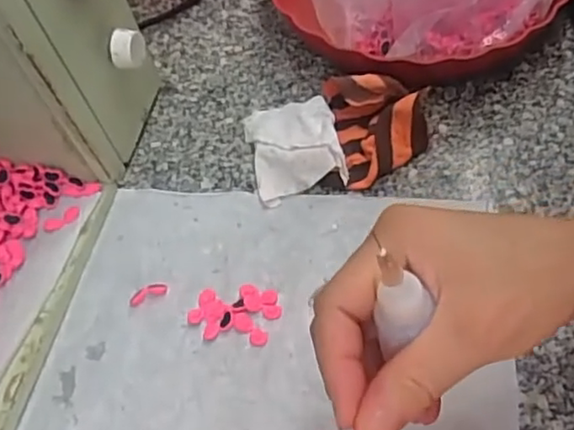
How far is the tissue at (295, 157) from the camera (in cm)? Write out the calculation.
Endpoints: (283, 105), (305, 192)
Actual span: about 6.4 cm
Span in pixels = sqrt((305 - 283)^2 + (192 - 105)^2) = 90 px
Focal length: about 630 px
Depth = focal length * actual span / span in pixels = 630 * 6.4 / 90 = 44.8 cm
